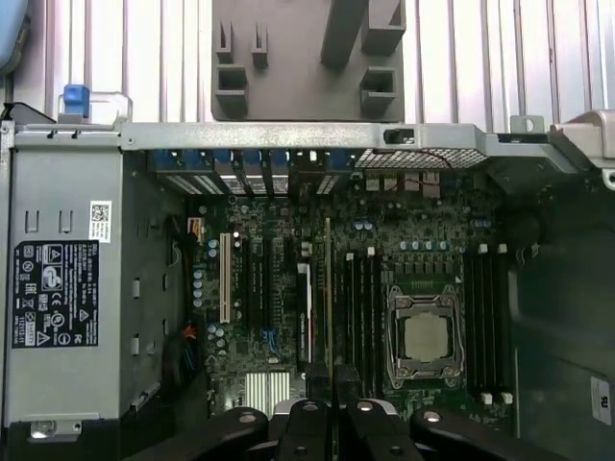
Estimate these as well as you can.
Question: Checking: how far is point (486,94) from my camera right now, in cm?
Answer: Approximately 42.5 centimeters.

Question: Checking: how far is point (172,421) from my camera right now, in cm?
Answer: Approximately 25.9 centimeters.

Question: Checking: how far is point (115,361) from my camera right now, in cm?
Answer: Approximately 22.9 centimeters.

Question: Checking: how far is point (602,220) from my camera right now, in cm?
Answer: Approximately 27.6 centimeters.

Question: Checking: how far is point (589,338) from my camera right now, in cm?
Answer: Approximately 29.1 centimeters.

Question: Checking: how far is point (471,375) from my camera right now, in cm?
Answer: Approximately 38.4 centimeters.

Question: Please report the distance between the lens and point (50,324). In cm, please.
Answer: Approximately 22.7 centimeters.

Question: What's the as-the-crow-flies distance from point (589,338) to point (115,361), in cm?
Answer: Approximately 34.0 centimeters.

